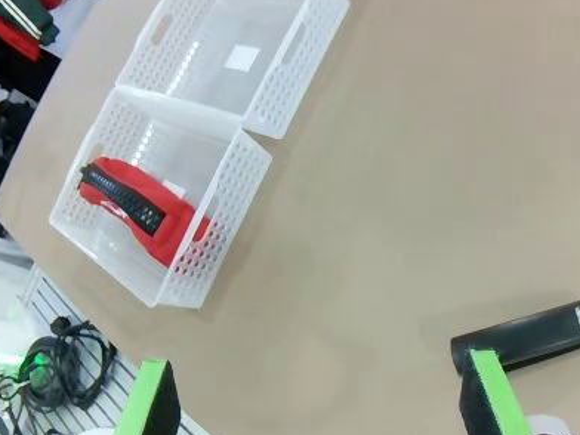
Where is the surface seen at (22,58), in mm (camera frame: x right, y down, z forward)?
(-1011, -596, 1798)

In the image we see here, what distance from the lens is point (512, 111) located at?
1.501ft

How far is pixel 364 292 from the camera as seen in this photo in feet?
1.606

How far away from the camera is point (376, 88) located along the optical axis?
0.555m

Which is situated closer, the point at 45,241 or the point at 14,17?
the point at 45,241

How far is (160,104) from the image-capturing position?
66.5 cm

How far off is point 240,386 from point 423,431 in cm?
20.2

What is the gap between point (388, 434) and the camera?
0.432 metres

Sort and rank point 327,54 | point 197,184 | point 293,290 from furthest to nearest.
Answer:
point 197,184 → point 327,54 → point 293,290

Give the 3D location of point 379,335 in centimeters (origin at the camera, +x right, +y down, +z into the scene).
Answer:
(7.9, 10.5, 46.8)

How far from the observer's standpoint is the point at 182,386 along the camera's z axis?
1.902ft

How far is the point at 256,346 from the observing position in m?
0.539

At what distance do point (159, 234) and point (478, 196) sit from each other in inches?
12.55

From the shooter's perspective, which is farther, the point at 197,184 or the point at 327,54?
the point at 197,184

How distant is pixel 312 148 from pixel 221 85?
200 millimetres

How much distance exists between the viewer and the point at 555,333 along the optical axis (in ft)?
1.146

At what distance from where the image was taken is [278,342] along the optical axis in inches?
20.69

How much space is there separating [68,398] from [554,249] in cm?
84.1

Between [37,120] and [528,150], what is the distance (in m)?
0.952

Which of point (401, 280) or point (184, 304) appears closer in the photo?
point (401, 280)

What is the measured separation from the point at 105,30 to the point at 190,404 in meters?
0.752

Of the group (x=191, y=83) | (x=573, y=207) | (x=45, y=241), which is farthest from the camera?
(x=45, y=241)

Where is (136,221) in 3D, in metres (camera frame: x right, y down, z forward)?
(-0.163, 0.004, 0.556)
